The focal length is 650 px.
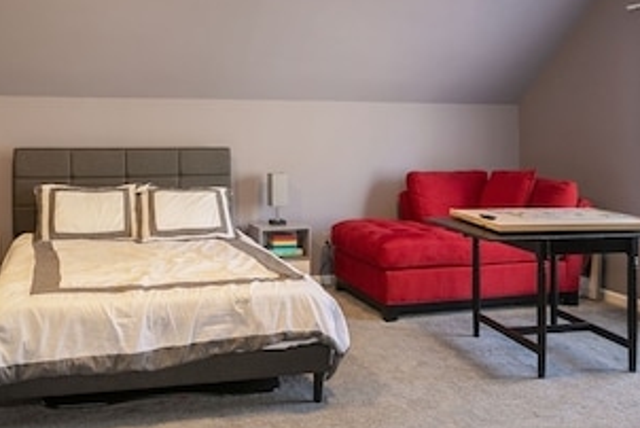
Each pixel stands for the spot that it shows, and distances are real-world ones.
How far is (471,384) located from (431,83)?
2.93 m

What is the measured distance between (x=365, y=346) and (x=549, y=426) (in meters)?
1.21

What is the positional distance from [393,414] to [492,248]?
2075 millimetres

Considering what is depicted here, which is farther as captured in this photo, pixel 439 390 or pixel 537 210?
pixel 537 210

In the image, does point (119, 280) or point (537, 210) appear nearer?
point (119, 280)

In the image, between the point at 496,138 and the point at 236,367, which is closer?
the point at 236,367

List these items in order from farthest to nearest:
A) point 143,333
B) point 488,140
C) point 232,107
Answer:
point 488,140 > point 232,107 > point 143,333

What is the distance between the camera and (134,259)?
12.3ft

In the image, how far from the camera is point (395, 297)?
474 centimetres

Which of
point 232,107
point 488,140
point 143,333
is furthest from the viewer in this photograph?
point 488,140

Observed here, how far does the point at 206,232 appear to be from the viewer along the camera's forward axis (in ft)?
15.0

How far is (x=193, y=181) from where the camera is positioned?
513 cm

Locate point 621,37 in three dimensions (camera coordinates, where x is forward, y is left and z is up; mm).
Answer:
(5167, -2278, 1375)

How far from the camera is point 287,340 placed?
3.17 metres

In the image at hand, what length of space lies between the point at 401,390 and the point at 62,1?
127 inches

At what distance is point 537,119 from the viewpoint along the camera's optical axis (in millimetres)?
6142

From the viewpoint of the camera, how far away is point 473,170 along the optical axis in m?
6.07

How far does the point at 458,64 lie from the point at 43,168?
11.6ft

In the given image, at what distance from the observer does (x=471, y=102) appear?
6.17 m

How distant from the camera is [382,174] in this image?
19.4 ft

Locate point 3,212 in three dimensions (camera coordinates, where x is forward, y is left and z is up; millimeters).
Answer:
(4788, 2449, 1)

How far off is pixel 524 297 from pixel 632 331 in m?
1.34

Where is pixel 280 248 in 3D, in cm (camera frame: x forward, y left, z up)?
(514, 32, -26)
